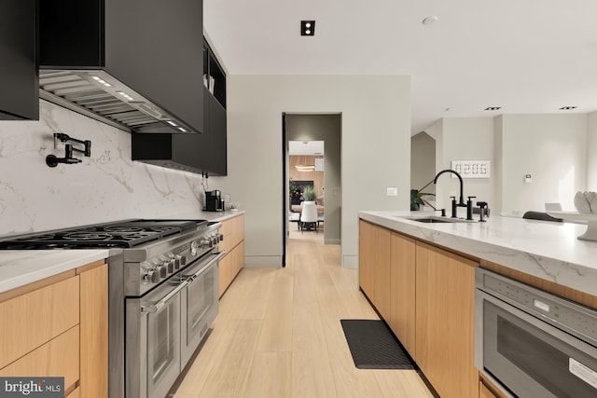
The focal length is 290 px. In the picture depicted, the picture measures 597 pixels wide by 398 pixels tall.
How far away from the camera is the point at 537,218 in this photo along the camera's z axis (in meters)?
2.07

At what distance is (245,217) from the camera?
169 inches

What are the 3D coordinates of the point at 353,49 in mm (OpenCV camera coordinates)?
(681, -1864, 3627)

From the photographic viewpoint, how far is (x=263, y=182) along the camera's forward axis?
14.2 feet

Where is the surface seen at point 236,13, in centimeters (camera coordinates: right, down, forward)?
(-62, -187, 292)

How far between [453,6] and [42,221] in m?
3.66

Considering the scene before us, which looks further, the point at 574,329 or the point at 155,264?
the point at 155,264

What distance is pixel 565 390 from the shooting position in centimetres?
73

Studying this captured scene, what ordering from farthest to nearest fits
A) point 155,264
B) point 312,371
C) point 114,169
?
point 114,169 > point 312,371 > point 155,264

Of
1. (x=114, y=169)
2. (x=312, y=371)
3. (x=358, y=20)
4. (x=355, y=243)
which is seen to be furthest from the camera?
(x=355, y=243)

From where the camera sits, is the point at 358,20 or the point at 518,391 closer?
the point at 518,391

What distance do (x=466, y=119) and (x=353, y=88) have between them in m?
4.24

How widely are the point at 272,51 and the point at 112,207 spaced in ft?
8.89

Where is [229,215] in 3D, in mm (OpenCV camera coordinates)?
(-736, 180, 3117)

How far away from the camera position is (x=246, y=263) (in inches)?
169

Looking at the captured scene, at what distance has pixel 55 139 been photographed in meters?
1.50

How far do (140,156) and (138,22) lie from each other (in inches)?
46.3

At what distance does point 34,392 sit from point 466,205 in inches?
84.8

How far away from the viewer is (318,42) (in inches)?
136

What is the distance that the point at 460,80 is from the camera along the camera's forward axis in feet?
15.5

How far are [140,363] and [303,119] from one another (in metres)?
5.53

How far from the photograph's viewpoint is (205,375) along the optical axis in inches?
66.2
